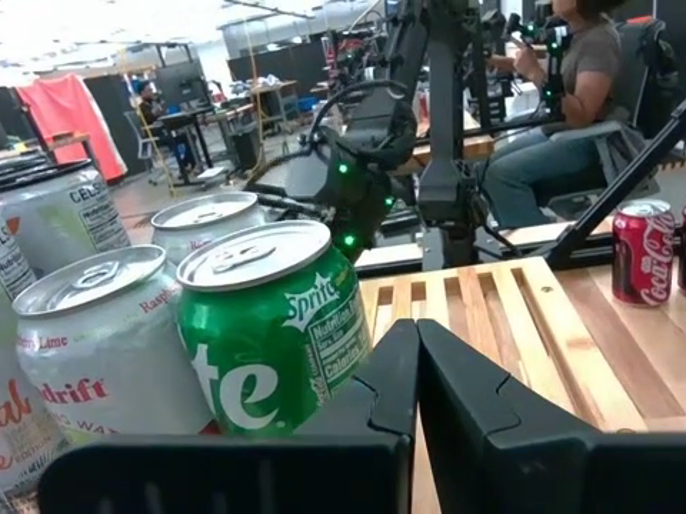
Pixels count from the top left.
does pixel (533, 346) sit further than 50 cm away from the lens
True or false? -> false
